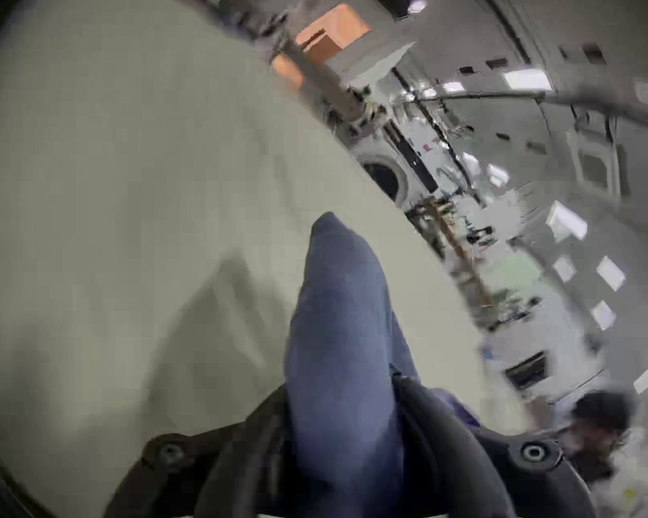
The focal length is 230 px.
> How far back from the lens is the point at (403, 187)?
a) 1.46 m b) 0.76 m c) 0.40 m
a
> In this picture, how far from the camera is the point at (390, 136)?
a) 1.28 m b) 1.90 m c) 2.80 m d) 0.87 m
a
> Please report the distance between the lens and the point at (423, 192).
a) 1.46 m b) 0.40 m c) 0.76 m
a
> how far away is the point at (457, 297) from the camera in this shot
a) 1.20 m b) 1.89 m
a
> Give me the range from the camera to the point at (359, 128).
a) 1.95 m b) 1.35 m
b
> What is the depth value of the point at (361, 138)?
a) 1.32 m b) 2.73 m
a
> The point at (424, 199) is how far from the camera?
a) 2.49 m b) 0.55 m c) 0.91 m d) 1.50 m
d
